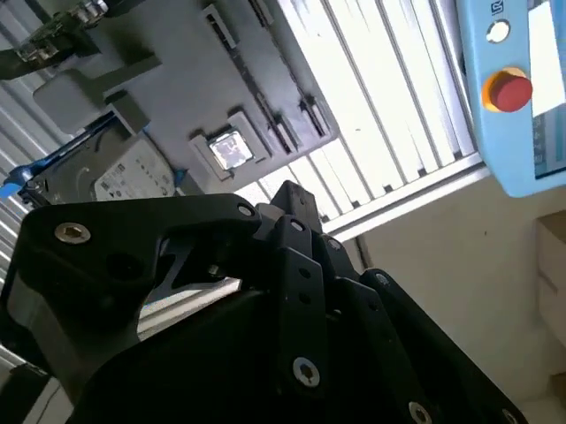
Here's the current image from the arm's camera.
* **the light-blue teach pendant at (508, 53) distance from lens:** 0.29 m
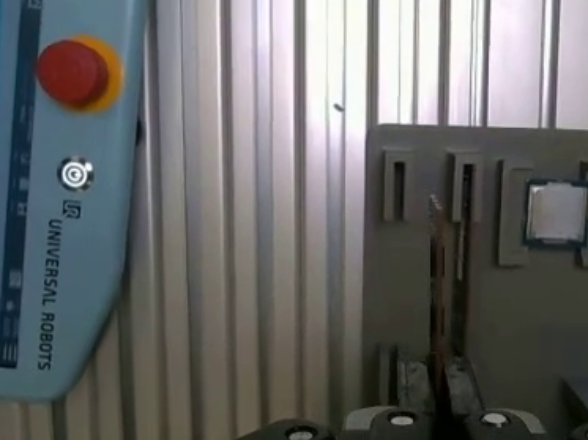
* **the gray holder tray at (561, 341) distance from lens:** 0.36 m
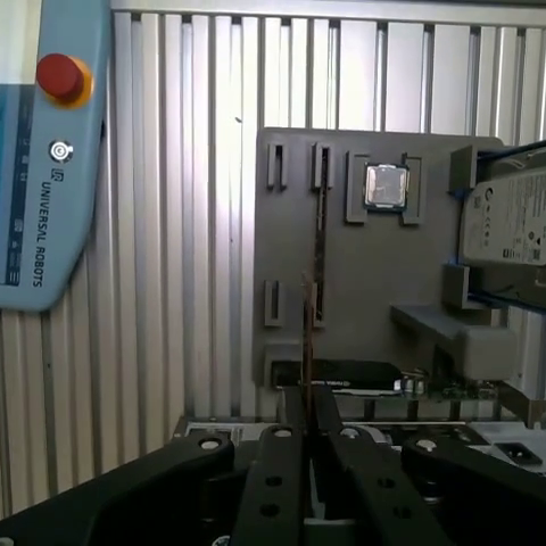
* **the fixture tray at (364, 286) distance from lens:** 0.38 m
